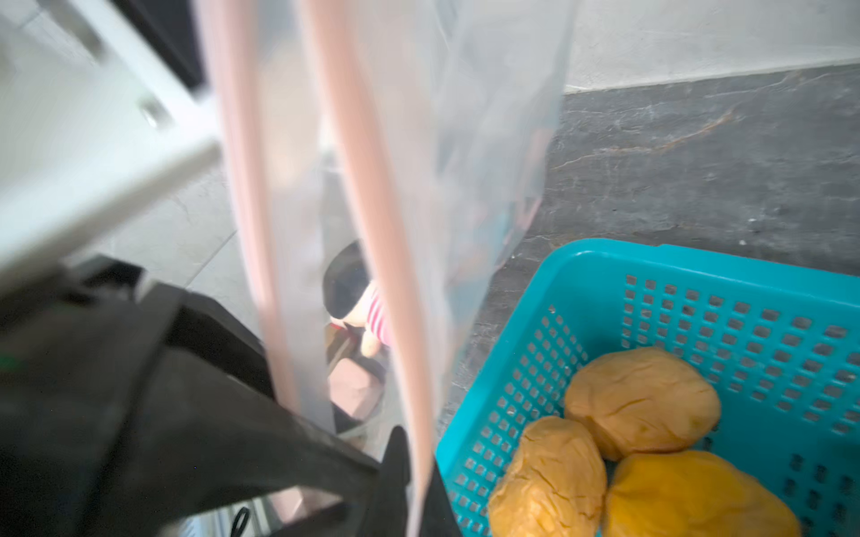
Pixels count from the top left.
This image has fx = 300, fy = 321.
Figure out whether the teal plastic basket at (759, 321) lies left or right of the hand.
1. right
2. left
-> 1. right
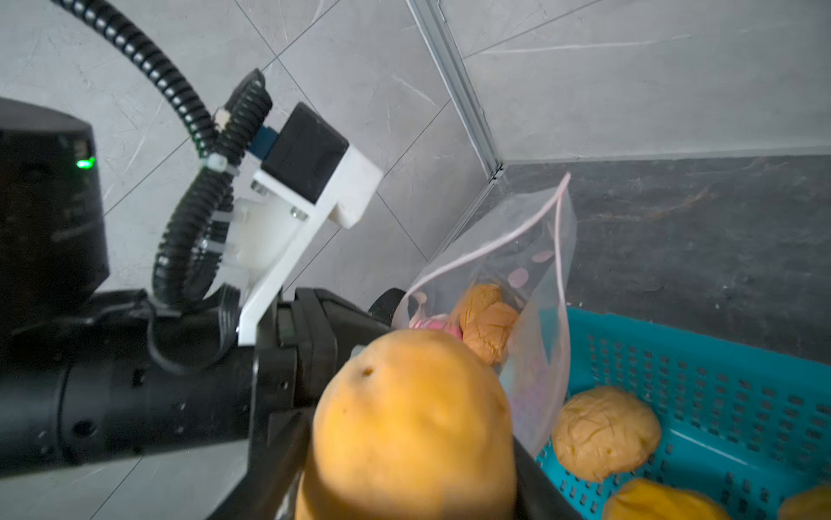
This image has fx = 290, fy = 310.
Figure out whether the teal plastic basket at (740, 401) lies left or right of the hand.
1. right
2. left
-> 1. right
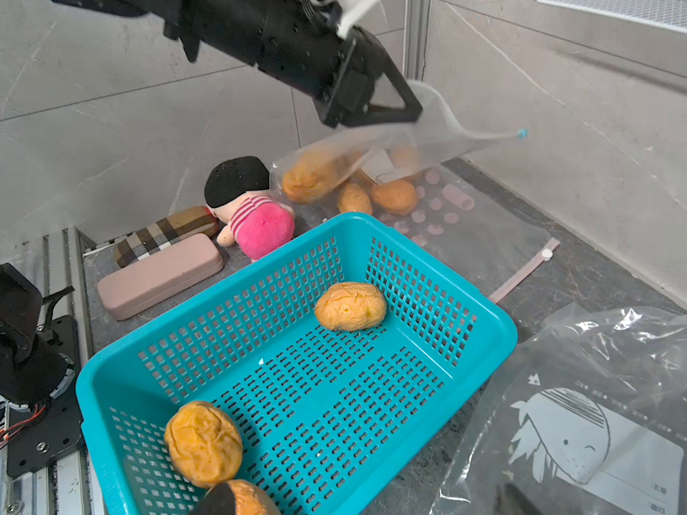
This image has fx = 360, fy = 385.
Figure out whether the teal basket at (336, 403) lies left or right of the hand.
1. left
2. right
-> 1. left
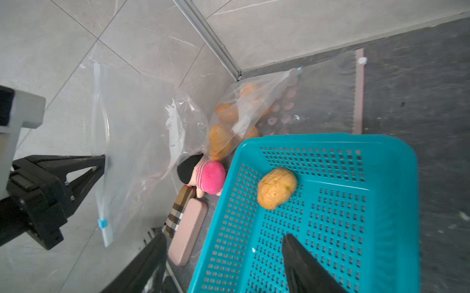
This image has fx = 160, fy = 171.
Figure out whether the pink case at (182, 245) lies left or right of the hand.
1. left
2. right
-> 1. left
